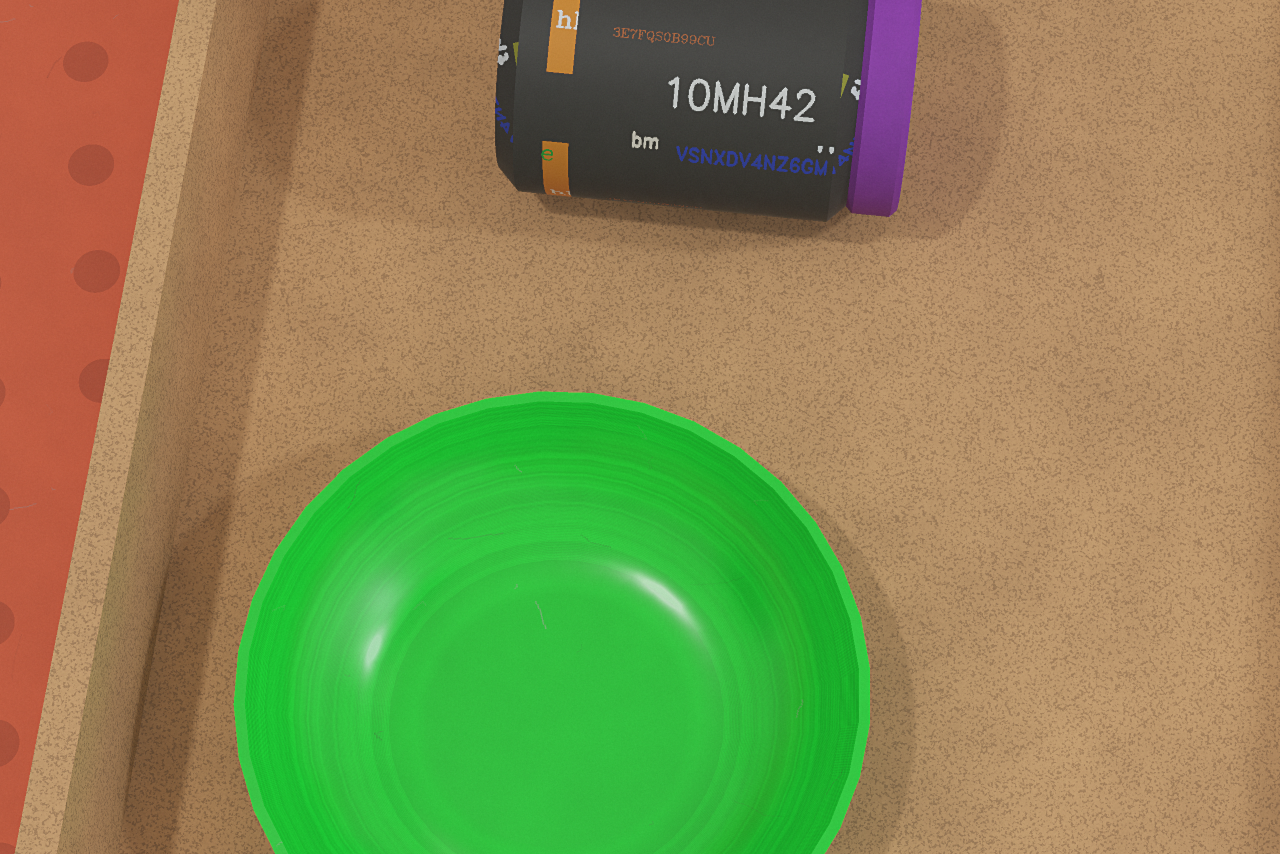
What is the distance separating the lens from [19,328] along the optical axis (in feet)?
2.859

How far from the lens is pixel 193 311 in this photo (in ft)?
2.750

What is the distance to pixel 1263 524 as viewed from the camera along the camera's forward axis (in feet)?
2.766

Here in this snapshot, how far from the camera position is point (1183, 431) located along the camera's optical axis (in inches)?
33.61

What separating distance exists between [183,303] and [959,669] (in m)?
0.243

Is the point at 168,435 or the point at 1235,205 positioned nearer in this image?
the point at 168,435

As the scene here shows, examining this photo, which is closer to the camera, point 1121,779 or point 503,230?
point 1121,779

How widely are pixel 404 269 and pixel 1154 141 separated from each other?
23.1 centimetres

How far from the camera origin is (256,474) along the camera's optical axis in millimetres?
851

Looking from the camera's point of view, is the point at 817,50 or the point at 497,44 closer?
the point at 817,50

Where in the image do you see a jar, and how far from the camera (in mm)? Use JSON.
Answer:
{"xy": [709, 102], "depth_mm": 813}

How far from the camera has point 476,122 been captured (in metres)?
0.892

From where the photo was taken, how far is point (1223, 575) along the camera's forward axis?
0.838 meters

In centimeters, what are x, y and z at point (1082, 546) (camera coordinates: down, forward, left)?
(3.4, 84.1, -12.8)

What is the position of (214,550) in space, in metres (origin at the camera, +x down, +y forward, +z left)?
(0.036, 0.843, 0.123)

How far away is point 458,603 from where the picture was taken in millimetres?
832

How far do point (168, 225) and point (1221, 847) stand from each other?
0.338 metres

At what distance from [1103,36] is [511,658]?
0.269m
